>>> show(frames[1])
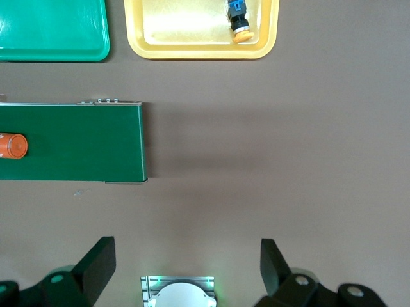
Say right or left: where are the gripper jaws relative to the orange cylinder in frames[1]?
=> right
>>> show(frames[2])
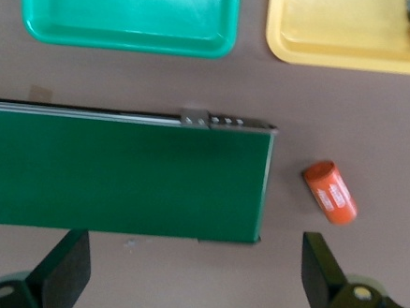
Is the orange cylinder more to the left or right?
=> right
